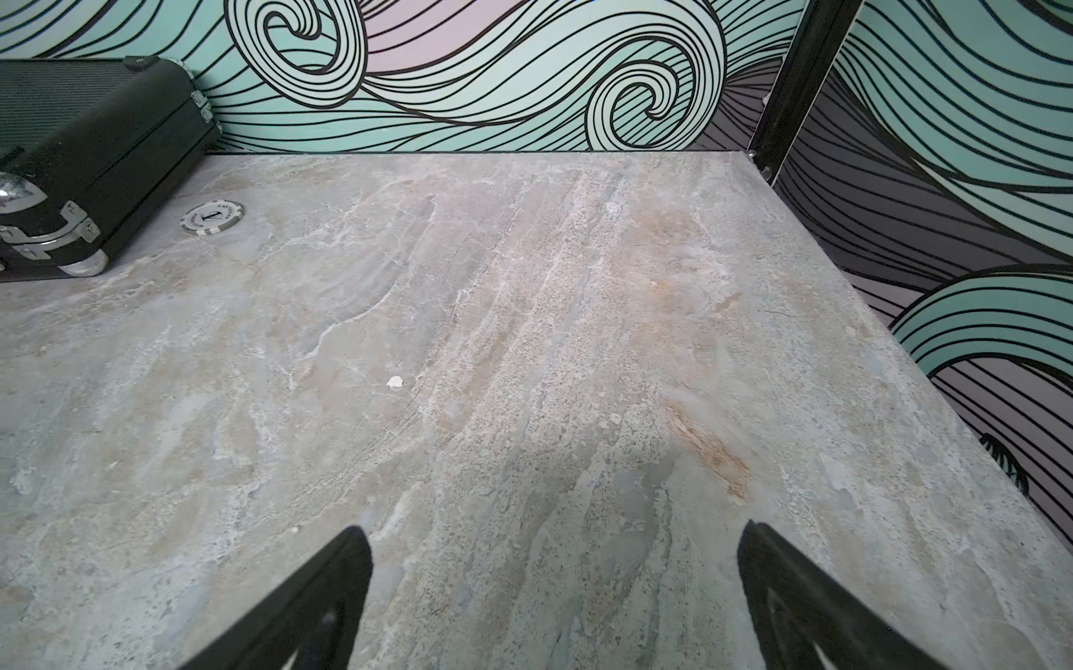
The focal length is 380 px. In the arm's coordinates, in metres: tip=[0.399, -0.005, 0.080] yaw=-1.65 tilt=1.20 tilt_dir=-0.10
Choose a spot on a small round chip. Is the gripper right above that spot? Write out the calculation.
Small round chip: at (211, 216)
Spot straight below the gripper: (532, 602)
Gap right in the picture ≈ -0.259 m
Gap up in the picture ≈ 0.229 m
Picture right, in the arm's axes = (cos(yaw), sin(yaw)) = (cos(-1.65), sin(-1.65)) = (-0.079, -0.997)
Picture up, in the arm's axes = (-sin(yaw), cos(yaw)) = (0.997, -0.079)
Move = gap right × picture right + gap up × picture up = -0.259 × (-0.079, -0.997) + 0.229 × (0.997, -0.079) = (0.249, 0.240) m
Goal = tip + move = (0.399, -0.005) + (0.249, 0.240) = (0.648, 0.235) m
Distance to move = √(0.249² + 0.240²) = 0.346 m
Lined up (within 0.02 m)? 0.346 ≥ 0.02, so no
